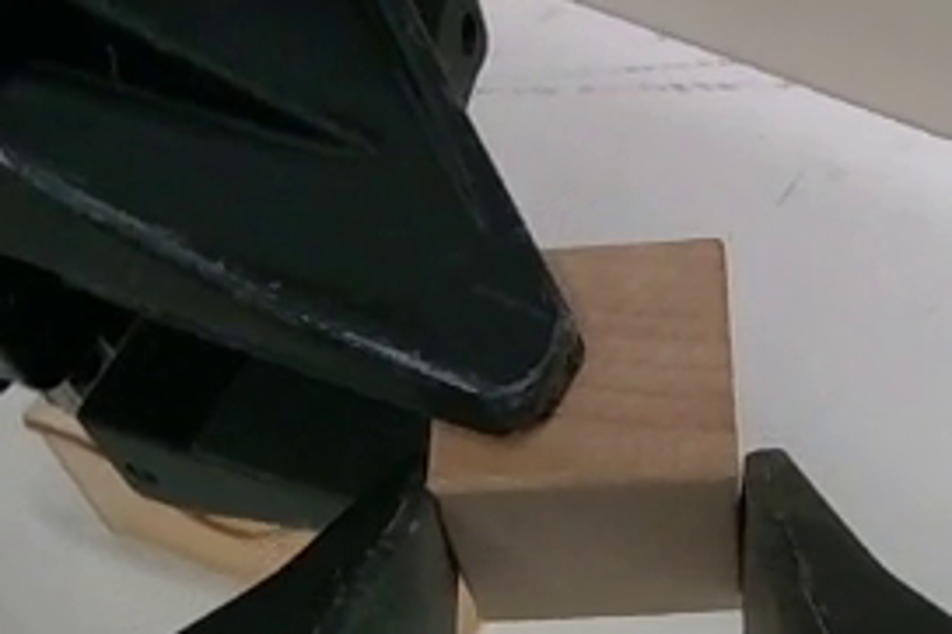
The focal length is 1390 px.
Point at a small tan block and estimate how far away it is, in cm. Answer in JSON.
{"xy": [600, 513], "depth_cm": 13.4}
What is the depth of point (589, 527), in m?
0.135
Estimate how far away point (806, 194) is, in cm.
59.4
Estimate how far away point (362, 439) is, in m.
0.171
